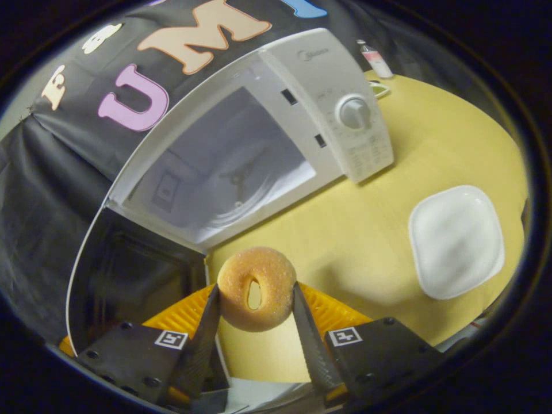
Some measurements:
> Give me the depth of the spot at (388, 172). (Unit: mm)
254 millimetres
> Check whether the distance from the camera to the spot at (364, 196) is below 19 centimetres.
no
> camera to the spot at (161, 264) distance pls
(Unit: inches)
11.0 inches
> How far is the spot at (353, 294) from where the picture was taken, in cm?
19.4 centimetres
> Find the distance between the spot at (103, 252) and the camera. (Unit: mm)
184 millimetres
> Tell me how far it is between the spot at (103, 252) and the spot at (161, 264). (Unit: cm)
12.1 centimetres
